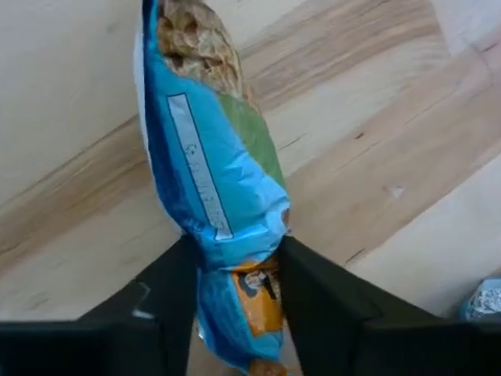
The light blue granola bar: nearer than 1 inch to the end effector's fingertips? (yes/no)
no
